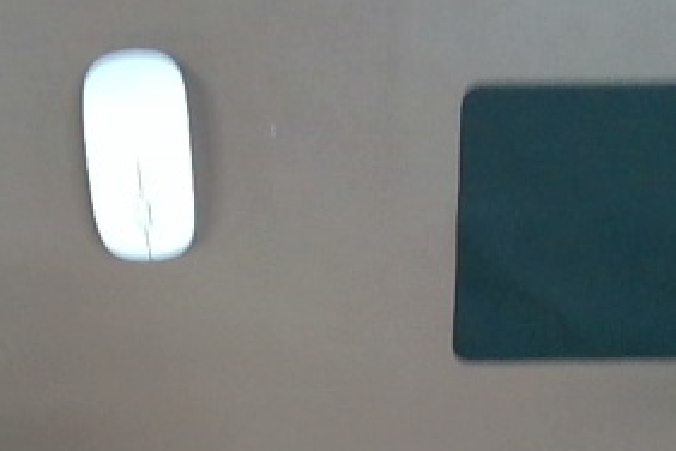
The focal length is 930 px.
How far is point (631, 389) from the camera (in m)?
0.565
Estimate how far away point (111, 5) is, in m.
0.510
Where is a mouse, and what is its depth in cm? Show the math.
Location: (137, 152)
Edges: (129, 49), (148, 259)
Span in pixels = √((148 − 129)² + (259 − 49)²) = 211 px
Actual span ≈ 11.7 cm
Distance = focal length × actual span / span in pixels = 930 × 11.7 / 211 = 51.6 cm
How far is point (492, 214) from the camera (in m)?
0.538
